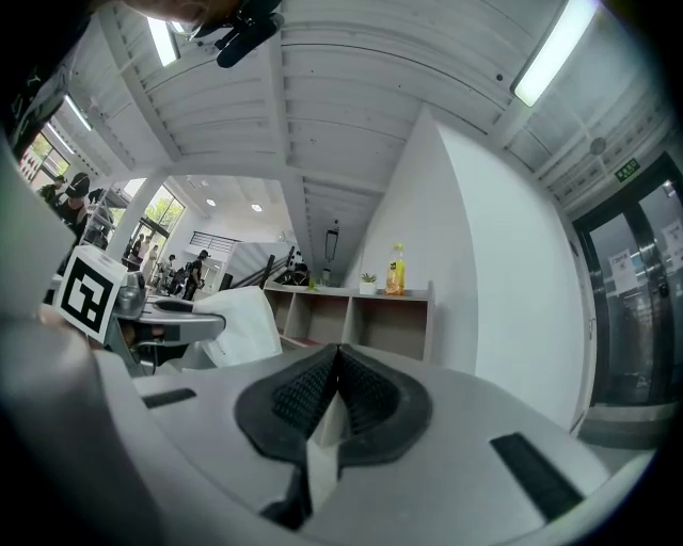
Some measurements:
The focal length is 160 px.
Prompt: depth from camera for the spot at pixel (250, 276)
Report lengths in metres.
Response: Roughly 3.94 m

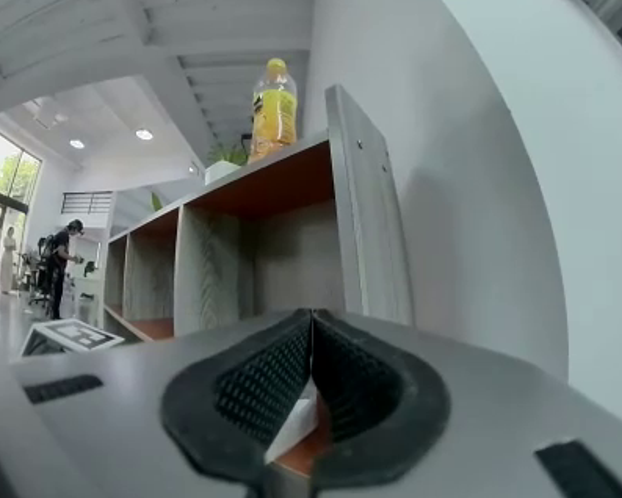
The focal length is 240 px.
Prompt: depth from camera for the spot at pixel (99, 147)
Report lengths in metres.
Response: Roughly 3.74 m

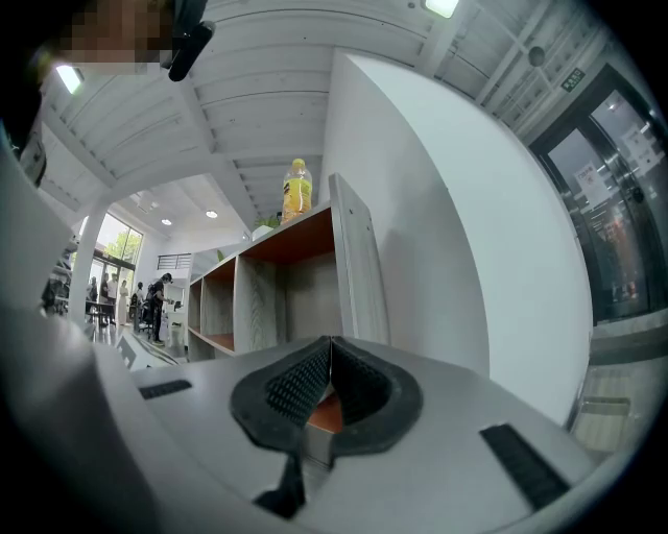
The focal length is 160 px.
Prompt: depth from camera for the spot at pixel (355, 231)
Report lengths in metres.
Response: Roughly 0.20 m

